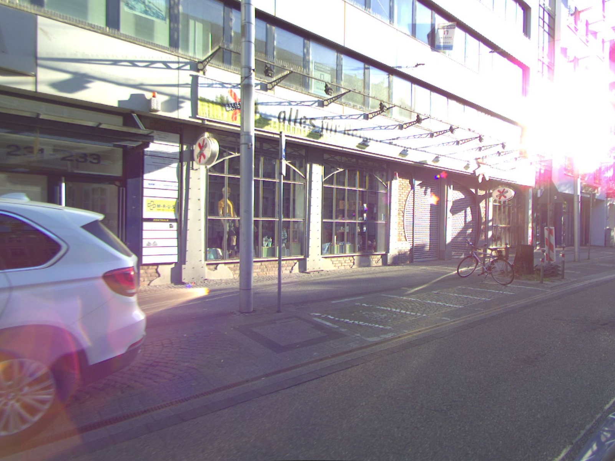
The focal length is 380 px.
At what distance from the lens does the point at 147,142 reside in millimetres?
8509

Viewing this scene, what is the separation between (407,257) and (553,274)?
4.72 meters

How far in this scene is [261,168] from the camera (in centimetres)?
1650

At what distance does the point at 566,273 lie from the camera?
1132 cm

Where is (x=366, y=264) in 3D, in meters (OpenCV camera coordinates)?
(2.01, 1.11, 13.09)

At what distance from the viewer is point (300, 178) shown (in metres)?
11.6

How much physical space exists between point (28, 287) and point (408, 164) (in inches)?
520

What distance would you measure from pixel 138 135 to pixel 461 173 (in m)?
14.1

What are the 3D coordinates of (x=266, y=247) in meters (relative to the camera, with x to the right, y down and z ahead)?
(-1.13, 0.47, 10.59)

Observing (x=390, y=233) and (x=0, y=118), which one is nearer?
(x=0, y=118)

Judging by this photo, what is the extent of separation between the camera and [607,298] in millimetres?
8071

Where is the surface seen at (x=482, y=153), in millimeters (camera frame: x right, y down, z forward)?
(7746, -3284, 16710)

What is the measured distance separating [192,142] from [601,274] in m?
13.0

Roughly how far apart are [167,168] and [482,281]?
852 cm

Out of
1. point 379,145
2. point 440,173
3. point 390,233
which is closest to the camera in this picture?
point 379,145

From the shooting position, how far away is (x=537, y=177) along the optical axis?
866 inches

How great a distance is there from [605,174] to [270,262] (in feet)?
102

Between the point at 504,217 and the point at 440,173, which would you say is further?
the point at 504,217

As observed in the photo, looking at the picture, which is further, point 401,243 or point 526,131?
point 526,131

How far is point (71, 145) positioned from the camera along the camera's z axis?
8.80 m

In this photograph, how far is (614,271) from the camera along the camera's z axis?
43.1 feet

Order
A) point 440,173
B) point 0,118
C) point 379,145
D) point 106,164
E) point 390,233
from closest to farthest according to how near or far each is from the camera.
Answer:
point 0,118 < point 106,164 < point 379,145 < point 390,233 < point 440,173

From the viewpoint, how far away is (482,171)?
54.6ft
